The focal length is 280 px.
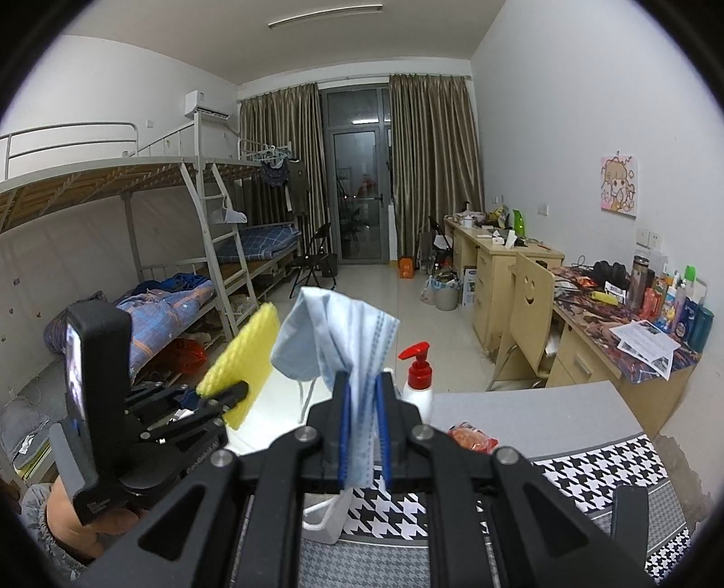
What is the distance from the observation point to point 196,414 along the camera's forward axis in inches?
6.23

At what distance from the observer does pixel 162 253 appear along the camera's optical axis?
224.8cm

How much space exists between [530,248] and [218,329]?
100.99 inches

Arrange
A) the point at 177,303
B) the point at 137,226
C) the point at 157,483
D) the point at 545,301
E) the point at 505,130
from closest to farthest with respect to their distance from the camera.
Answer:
the point at 157,483, the point at 545,301, the point at 177,303, the point at 137,226, the point at 505,130

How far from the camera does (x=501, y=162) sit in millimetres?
2437

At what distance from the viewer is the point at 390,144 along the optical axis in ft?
10.811

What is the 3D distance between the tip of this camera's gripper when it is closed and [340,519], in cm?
24.6

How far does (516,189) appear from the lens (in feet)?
7.190

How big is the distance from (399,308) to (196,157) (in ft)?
7.160

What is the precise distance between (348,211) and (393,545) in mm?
3924

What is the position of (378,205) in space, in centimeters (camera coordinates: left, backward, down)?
(-22.5, -369.1, -143.3)

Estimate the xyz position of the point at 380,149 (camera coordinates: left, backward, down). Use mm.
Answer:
(-252, -3365, -2173)

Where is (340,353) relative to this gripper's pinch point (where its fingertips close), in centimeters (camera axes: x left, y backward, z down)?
(1.0, 1.5, -1.8)

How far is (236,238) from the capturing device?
1931 mm

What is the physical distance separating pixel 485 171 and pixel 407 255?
158.1cm

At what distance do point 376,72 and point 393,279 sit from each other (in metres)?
2.922

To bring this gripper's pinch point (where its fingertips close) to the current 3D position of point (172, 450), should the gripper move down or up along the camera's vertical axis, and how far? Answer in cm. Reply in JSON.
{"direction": "down", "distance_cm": 4.7}

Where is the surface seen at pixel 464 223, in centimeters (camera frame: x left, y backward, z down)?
(-99.6, -249.6, -83.1)

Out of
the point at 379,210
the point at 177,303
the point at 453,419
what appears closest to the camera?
the point at 453,419

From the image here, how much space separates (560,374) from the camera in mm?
796

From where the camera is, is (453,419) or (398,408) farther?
(453,419)

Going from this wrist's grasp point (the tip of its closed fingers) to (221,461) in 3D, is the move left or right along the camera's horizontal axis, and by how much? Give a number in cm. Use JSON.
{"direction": "left", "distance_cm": 4.1}

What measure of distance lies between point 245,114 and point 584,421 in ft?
15.339

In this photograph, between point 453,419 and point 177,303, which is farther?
point 177,303

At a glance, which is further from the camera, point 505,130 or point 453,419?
point 505,130

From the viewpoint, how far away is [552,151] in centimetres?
141.0

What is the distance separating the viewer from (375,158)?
11.248 ft
